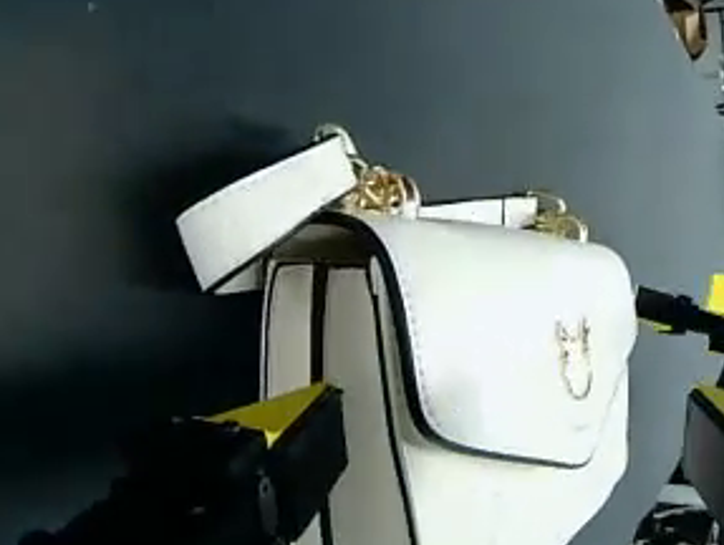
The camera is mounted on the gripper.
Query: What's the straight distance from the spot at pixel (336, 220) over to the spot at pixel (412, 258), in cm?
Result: about 2.2 cm
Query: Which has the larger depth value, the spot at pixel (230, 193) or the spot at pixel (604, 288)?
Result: the spot at pixel (604, 288)
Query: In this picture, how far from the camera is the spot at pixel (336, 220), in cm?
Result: about 13.7 cm
